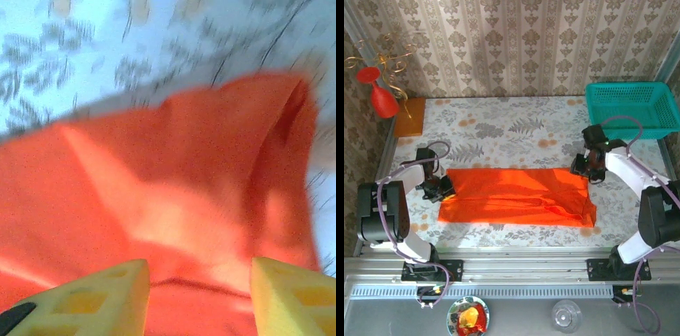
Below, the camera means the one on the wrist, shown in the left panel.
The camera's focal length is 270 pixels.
To aim directly at the rumpled cloth at [181, 182], the end effector must shift, in its own camera frame, up.
Looking down the gripper's axis, the fingertips are behind the rumpled cloth at [181, 182] by four centimetres.
